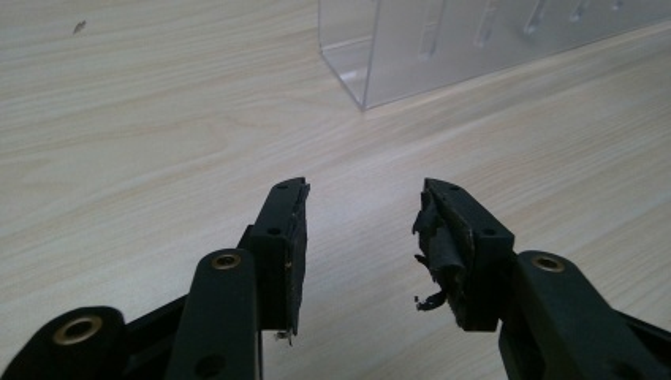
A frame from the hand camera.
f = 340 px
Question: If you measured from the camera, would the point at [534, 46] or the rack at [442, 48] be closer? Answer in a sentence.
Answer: Between the point at [534, 46] and the rack at [442, 48], the one that comes first in depth is the rack at [442, 48].

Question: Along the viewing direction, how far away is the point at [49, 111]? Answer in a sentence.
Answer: The point at [49, 111] has a depth from the camera of 19.3 cm.

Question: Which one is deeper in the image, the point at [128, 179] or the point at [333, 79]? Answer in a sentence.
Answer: Of the two, the point at [333, 79] and the point at [128, 179], the farther is the point at [333, 79].

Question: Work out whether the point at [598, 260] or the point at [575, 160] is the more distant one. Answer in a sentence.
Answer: For the point at [598, 260] versus the point at [575, 160], the deeper object is the point at [575, 160].

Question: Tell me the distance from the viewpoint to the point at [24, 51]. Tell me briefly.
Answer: The point at [24, 51] sits 22.3 cm from the camera.

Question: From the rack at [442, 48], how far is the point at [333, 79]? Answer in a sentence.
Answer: distance from the rack at [442, 48] to the point at [333, 79] is roughly 6.8 cm

